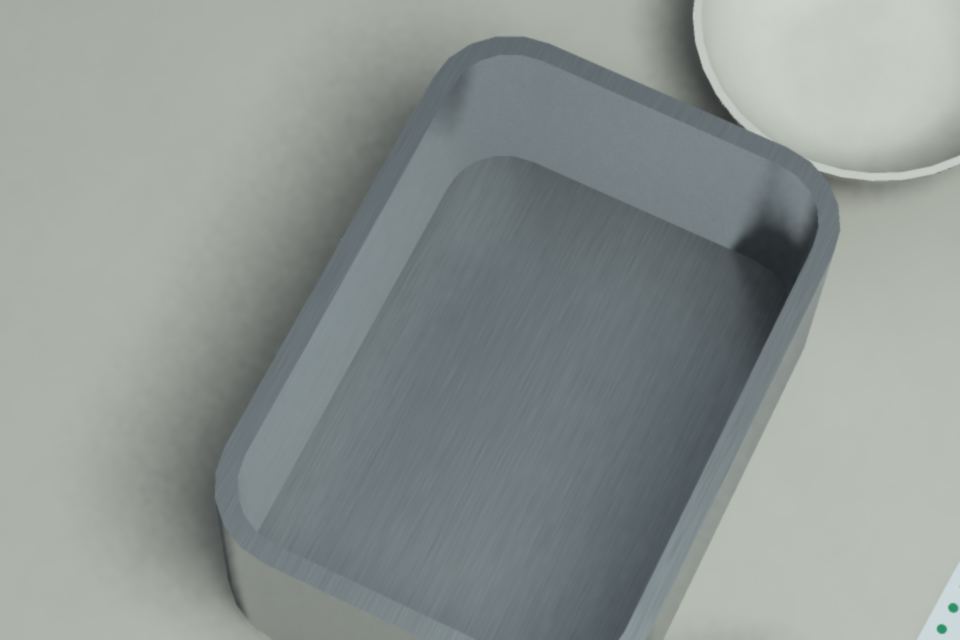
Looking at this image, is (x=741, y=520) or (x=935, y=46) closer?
(x=741, y=520)

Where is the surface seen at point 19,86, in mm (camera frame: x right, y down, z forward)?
(-170, -86, 1089)

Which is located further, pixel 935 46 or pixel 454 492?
pixel 935 46

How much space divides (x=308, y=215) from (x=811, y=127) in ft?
0.61

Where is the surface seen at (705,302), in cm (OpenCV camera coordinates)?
(8.1, -0.6, 105.7)

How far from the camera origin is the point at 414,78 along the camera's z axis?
1.09m

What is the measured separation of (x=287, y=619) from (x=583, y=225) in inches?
7.52

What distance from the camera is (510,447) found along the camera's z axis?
3.387ft

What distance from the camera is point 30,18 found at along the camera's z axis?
43.35 inches

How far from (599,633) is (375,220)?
160mm

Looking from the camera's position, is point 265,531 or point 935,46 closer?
point 265,531

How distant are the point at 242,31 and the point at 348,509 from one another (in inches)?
7.68

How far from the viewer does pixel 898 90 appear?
109.3 cm

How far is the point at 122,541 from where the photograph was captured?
3.340 feet

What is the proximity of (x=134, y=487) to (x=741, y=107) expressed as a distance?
0.846ft

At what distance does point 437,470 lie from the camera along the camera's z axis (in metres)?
1.03

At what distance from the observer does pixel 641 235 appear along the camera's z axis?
1.07m

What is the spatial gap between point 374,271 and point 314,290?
4.7 centimetres

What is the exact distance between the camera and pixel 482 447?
1.03 meters

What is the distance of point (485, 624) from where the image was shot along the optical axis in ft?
3.30

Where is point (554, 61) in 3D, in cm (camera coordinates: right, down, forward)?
(2.5, -8.8, 101.0)
